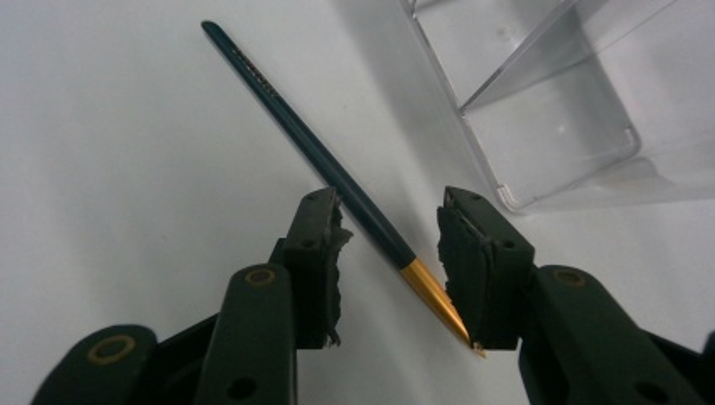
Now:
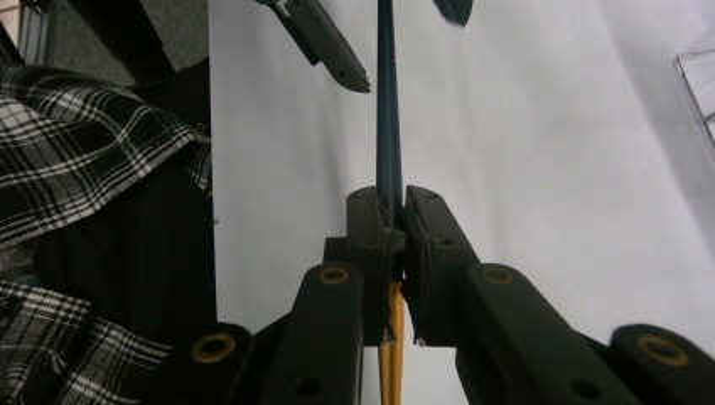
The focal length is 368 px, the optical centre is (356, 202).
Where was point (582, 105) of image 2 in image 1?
[243, 16]
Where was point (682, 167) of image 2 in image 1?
[393, 86]
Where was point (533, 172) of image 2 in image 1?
[182, 143]
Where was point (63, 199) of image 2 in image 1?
out of view
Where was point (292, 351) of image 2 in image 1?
on the gripper
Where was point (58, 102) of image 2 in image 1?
out of view
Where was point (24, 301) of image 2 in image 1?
out of view
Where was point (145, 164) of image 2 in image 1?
out of view
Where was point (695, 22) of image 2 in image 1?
out of view
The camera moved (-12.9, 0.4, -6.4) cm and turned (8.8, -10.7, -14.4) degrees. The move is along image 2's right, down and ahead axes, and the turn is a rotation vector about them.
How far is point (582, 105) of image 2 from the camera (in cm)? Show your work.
Same point in image 1: (243, 16)
Lens distortion: small
Corrected for the turn = (243, 16) rotated by (-8.8, 10.7, 14.4) degrees = (357, 74)
Disparity in x = 357 - 582 = -225 px
Pixels from centre = 357 - 356 = 1 px
Depth = (focal length * move right - pixels from centre * move ahead) / disparity = (368 * (-12.9) - 1 * (-6.4)) / (-225) = (-4747.2 - (-6.4)) / (-225) = -4740.8 / (-225) = 21.1 cm
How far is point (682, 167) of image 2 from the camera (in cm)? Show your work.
Same point in image 1: (393, 86)
Lens distortion: small
Corrected for the turn = (393, 86) rotated by (-8.8, 10.7, 14.4) degrees = (483, 163)
Disparity in x = 483 - 682 = -199 px
Pixels from centre = 483 - 356 = 127 px
Depth = (focal length * move right - pixels from centre * move ahead) / disparity = (368 * (-12.9) - 127 * (-6.4)) / (-199) = (-4747.2 - (-812.8)) / (-199) = -3934.4 / (-199) = 19.8 cm
